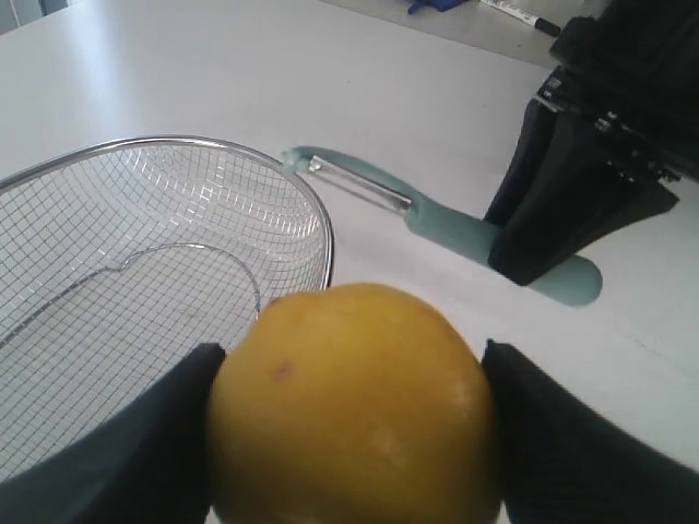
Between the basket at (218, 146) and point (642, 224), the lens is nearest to the basket at (218, 146).
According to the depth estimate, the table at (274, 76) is 22 inches from the camera.
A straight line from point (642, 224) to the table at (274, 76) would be 15 inches long.
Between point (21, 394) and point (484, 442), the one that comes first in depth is point (484, 442).
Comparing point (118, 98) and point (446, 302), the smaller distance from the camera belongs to point (446, 302).
